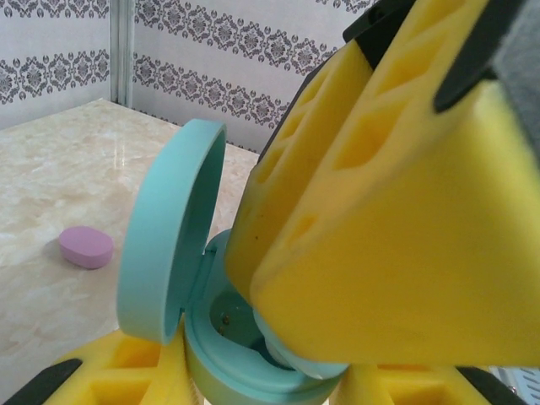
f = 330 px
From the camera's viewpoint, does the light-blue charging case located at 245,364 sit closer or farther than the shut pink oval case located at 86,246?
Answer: closer
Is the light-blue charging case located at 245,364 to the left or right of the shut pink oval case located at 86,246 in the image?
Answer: right
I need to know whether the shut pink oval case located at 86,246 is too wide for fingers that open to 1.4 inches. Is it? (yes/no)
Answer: yes
